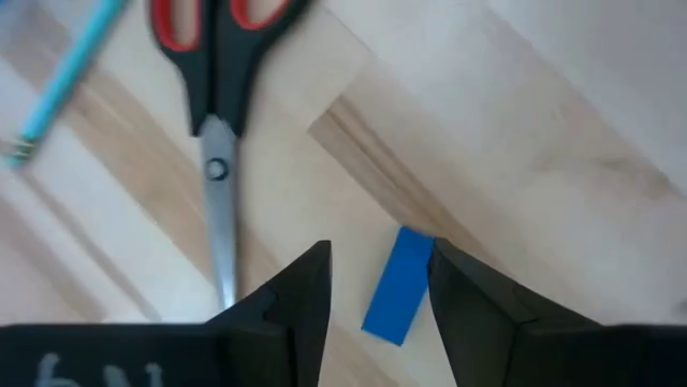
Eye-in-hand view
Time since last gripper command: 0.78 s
Q1. how far left or right do the fingers have to go to be in line with the point near (x=396, y=285)
Reply in plain English.
A1. Best guess: 1.1 centimeters right.

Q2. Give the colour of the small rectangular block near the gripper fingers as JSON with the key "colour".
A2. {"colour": "blue"}

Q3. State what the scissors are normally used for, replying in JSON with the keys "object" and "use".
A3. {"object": "scissors", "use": "cutting things such as paper"}

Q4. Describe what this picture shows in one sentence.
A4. A black two-fingered gripper is positioned over a small blue rectangular block on a light wooden surface, with a pair of scissors and a light blue stick-like object to the left.

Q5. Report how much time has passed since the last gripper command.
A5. 0.78 s

